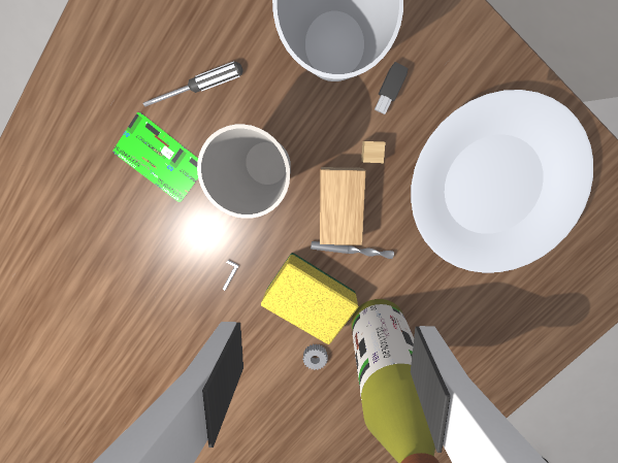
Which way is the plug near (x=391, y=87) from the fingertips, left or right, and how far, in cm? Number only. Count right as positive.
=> +6.0
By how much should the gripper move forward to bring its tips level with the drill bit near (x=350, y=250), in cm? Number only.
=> 26.5
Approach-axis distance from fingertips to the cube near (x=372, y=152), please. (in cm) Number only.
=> 25.2
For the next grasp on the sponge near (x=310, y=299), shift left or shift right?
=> left
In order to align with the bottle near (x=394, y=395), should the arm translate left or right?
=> right
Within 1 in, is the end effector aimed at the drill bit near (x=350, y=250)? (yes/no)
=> No
